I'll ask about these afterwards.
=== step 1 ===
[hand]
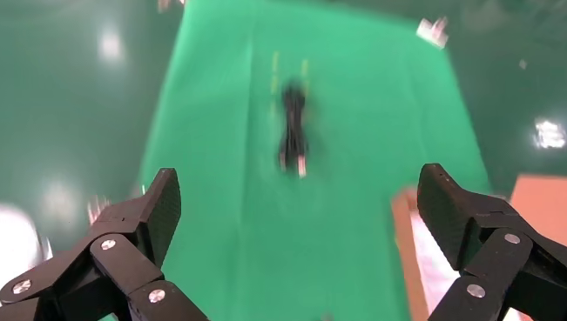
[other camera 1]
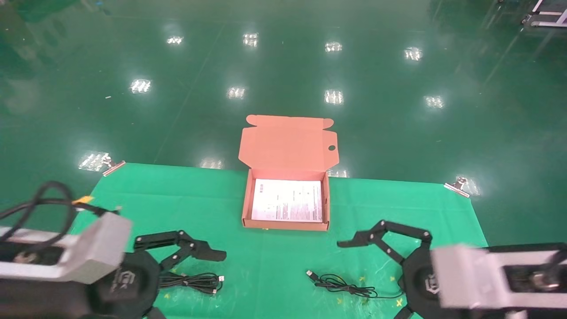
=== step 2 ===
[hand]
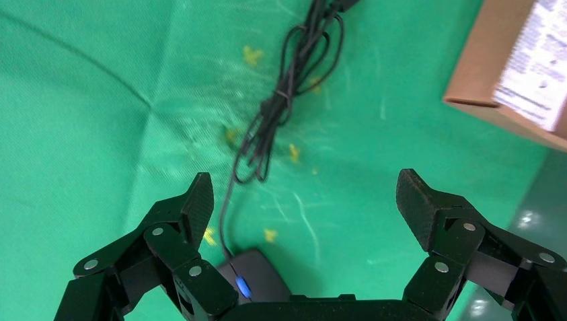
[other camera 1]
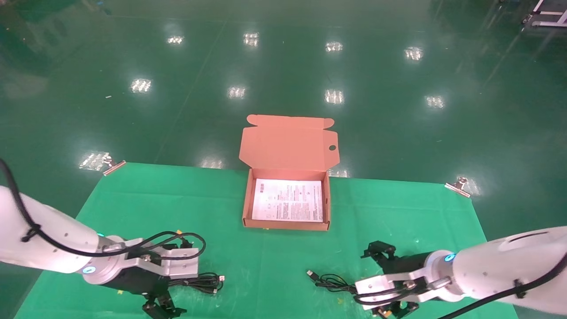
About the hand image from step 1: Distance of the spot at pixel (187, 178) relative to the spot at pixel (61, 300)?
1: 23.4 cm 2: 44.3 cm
2: 44.3 cm
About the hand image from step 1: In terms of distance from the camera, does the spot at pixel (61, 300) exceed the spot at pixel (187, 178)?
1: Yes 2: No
2: No
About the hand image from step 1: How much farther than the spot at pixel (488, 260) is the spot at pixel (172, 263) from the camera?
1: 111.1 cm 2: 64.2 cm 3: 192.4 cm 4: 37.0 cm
4: 37.0 cm
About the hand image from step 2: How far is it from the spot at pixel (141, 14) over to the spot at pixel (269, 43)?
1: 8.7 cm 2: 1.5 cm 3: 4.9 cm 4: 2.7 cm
1: 8.7 cm
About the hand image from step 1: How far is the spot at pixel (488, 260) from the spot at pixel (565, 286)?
2.0 cm.
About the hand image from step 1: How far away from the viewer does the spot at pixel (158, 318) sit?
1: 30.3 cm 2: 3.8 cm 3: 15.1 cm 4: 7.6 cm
4: 7.6 cm
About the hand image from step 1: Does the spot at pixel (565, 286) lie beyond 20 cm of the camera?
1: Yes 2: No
2: No
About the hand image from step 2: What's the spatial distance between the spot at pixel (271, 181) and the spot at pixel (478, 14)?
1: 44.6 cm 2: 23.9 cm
2: 23.9 cm
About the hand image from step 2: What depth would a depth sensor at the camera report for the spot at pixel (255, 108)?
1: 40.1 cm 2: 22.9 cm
2: 22.9 cm
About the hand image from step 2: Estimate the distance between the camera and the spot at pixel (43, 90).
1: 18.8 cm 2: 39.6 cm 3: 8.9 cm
1: 18.8 cm
